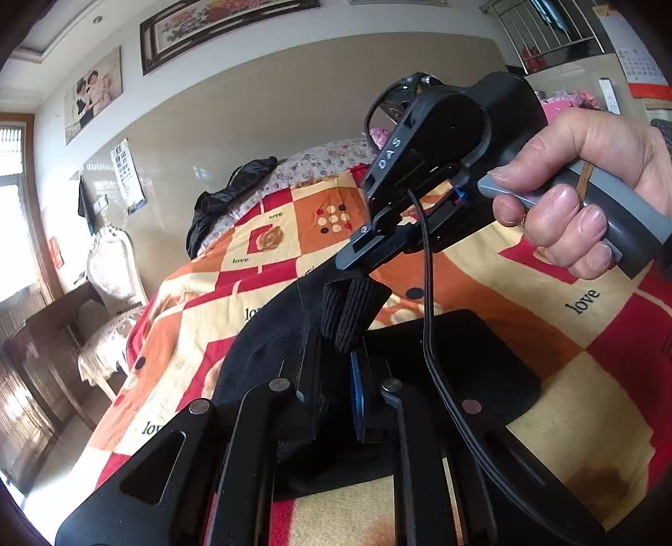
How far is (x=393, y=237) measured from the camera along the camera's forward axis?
0.603 feet

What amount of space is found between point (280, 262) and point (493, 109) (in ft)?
2.32

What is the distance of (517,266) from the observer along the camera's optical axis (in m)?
0.30

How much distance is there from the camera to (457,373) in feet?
0.58

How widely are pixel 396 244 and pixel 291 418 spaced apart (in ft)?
0.48

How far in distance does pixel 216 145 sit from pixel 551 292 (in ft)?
5.38

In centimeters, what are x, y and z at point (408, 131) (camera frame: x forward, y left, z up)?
(11.4, -3.9, 7.4)

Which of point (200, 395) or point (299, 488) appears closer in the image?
point (299, 488)

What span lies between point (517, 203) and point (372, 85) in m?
1.66

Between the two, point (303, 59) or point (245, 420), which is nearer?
point (245, 420)

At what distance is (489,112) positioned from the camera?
9.0 centimetres

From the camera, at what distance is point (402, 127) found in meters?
0.12

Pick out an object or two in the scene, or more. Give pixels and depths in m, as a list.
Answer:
- black knit pants (454,360): 0.189 m

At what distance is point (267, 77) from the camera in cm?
120.1

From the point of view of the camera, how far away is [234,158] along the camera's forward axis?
4.391 ft

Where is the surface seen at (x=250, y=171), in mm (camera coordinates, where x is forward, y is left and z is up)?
(1124, 392, 489)

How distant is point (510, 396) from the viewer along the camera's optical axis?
0.14 meters

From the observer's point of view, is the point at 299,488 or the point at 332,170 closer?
the point at 299,488
